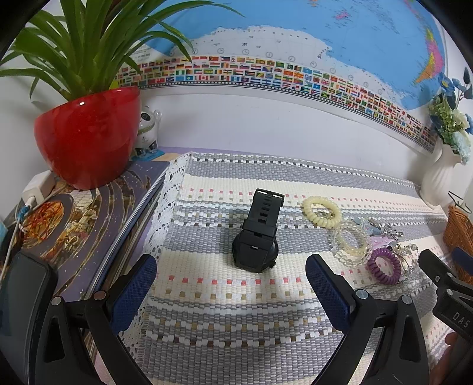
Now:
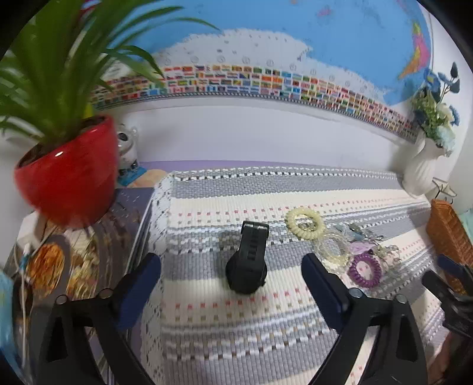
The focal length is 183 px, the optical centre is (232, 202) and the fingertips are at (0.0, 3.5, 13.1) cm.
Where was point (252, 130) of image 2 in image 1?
[272, 123]
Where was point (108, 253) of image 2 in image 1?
[108, 211]
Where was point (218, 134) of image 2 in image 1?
[239, 124]
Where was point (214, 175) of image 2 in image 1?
[231, 159]
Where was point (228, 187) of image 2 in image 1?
[244, 171]
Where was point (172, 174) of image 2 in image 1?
[189, 154]
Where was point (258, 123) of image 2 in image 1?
[278, 116]
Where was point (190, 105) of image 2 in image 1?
[214, 93]
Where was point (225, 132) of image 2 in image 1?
[246, 122]
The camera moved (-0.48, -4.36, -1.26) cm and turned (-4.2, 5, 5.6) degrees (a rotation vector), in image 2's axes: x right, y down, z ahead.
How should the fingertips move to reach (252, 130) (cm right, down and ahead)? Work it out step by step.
Match in image 1: (272, 123)
Lens distortion: too large to triangulate
Depth by eye ≈ 32.3 cm
Right of the camera ≈ 3.7 cm
Down from the camera ≈ -13.4 cm
From the fingertips = (right, down, depth) - fingertips = (3.7, -13.4, 32.3) - (0.0, 3.5, 13.1) = (3.7, -16.9, 19.2) cm
If I closed now, would that point be between the fingertips? no
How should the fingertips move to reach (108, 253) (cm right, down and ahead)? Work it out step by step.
Match in image 1: (108, 211)
Lens distortion: too large to triangulate
Depth by eye ≈ 15.7 cm
Right of the camera ≈ -13.4 cm
Down from the camera ≈ 5.5 cm
From the fingertips = (right, down, depth) - fingertips = (-13.4, 5.5, 15.7) - (0.0, 3.5, 13.1) = (-13.4, 2.0, 2.6) cm
If I closed now, would that point be between the fingertips? no
